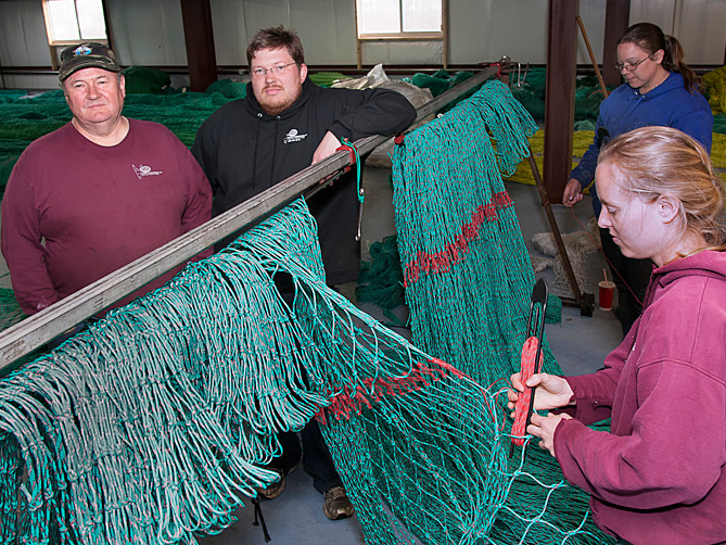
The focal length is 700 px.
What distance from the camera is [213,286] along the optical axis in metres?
1.27

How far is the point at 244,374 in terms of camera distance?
4.13 feet

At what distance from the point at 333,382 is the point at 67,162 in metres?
1.00

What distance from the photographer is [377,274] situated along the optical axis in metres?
4.14

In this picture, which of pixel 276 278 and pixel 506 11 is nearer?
pixel 276 278

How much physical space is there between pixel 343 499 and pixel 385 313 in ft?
5.30

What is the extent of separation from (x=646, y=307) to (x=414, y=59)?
33.1 ft

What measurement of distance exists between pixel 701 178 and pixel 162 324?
0.88 meters

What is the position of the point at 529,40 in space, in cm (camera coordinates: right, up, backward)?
(234, 327, -993)

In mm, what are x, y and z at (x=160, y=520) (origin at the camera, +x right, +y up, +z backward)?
(-300, -367, -1033)

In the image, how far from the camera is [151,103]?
397 inches

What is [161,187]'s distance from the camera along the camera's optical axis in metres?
2.02

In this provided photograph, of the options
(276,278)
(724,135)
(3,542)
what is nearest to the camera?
(3,542)

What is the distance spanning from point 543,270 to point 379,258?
1.01 metres

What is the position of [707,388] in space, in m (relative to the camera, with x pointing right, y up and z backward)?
(0.48, -0.16, -0.97)

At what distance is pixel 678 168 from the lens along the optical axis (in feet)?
3.55

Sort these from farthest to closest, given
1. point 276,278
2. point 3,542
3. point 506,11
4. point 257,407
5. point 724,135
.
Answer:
1. point 506,11
2. point 724,135
3. point 276,278
4. point 257,407
5. point 3,542

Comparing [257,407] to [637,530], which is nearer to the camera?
[637,530]

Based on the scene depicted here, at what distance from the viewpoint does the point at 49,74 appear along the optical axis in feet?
42.7

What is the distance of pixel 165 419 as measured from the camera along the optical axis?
3.65ft

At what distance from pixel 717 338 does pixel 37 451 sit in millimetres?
931

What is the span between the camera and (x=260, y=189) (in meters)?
2.24

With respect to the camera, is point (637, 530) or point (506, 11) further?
point (506, 11)
